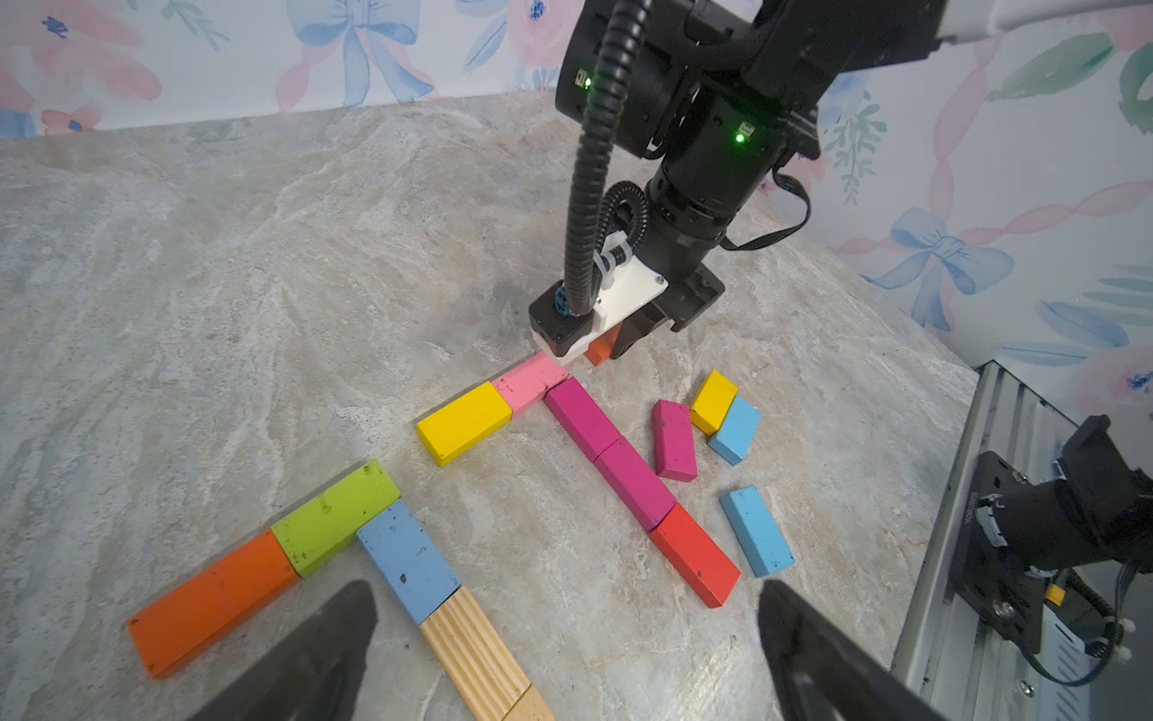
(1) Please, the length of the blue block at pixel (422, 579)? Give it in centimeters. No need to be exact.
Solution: Around 6 cm
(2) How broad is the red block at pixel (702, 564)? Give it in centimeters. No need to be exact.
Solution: Around 3 cm
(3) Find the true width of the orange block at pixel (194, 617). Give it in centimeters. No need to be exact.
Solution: Around 3 cm
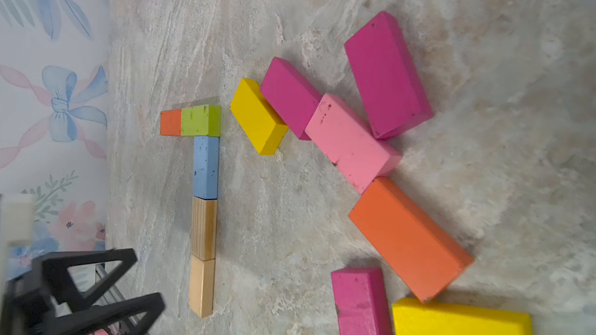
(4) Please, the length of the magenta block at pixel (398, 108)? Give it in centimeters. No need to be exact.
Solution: Around 6 cm
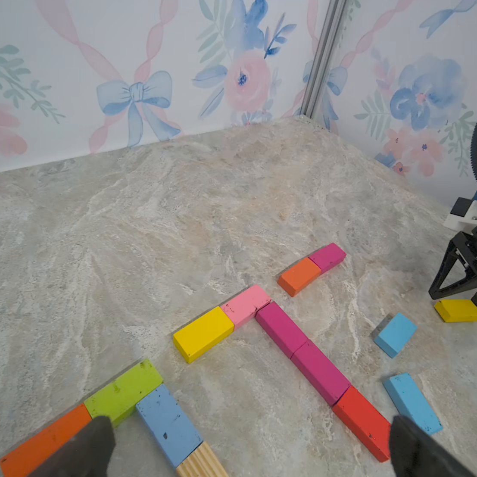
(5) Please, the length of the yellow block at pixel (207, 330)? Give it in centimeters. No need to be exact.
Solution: Around 6 cm
